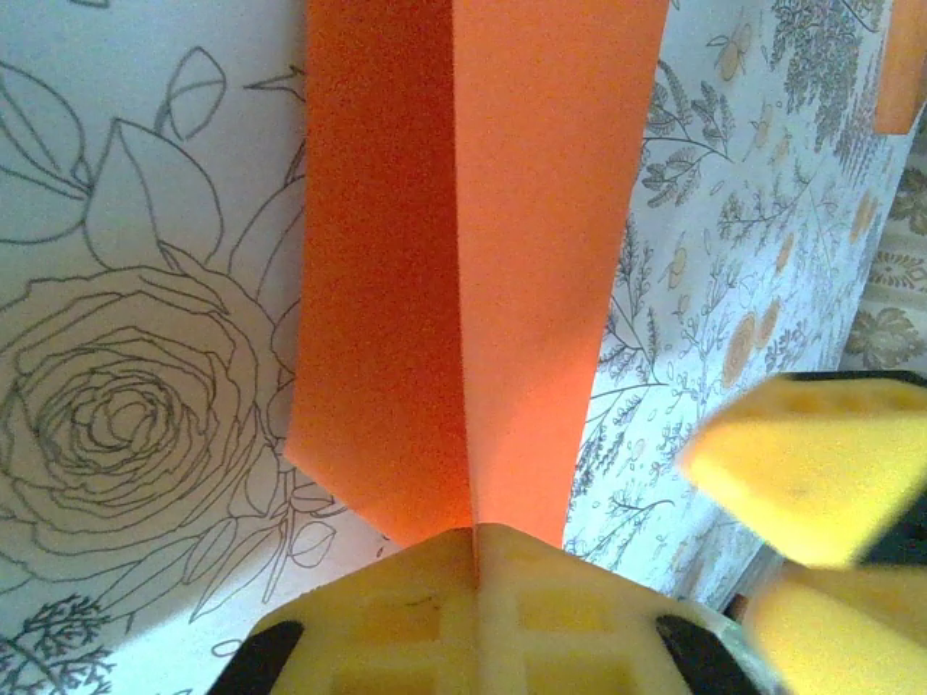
The gripper's remaining advance to be level with the orange paper located at (478, 126) is 1.3in.
Lining up the fingers on the orange paper located at (478, 126) means moving them 0.0in to the left and 2.5in up.
